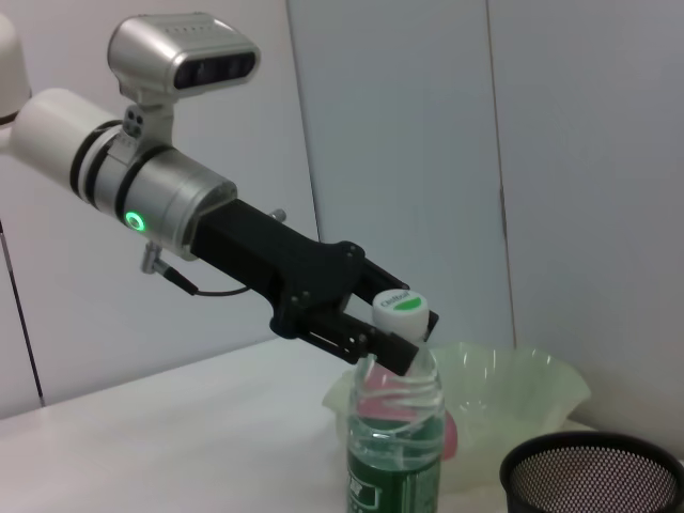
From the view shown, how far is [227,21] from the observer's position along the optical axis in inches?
32.90

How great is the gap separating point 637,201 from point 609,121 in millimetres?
64

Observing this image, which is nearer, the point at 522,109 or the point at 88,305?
the point at 522,109

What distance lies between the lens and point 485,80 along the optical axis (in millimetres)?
591

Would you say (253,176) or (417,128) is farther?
(253,176)

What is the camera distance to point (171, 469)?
0.584m

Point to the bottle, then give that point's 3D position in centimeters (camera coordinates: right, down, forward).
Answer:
[392, 459], at (2.5, 11.6, 37.3)

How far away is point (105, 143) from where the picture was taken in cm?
37.8

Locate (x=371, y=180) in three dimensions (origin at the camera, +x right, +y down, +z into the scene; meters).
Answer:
(0.028, -0.096, 0.792)

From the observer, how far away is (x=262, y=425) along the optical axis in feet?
2.137

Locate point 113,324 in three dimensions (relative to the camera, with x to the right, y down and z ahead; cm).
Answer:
(-29.6, 8.4, 82.1)

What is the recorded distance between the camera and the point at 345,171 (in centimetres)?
83.8

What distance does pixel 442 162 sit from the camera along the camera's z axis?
669mm

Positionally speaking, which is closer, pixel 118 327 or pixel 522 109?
pixel 522 109

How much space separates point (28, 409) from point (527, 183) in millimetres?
634

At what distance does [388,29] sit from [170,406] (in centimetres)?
47.8

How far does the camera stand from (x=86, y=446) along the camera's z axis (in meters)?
0.656

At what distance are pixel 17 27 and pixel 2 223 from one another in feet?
0.723
